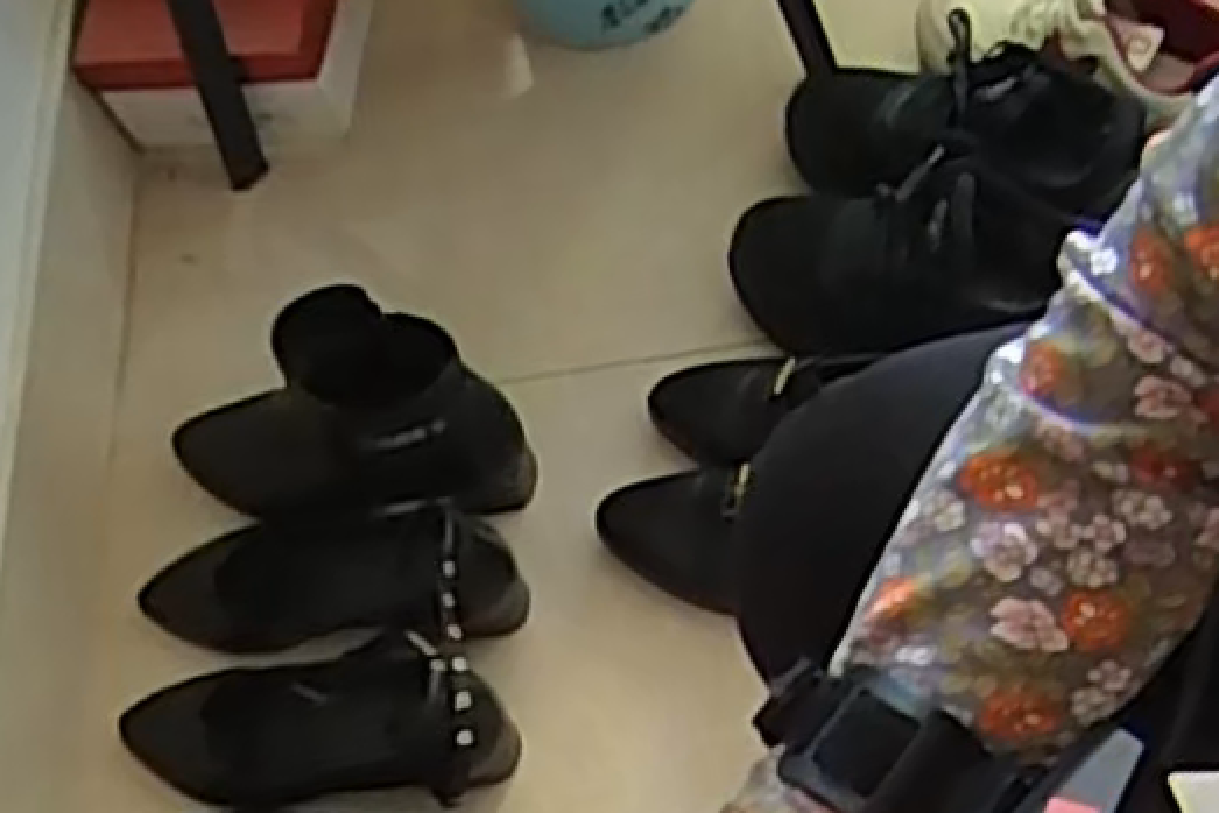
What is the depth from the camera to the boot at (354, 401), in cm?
93.9
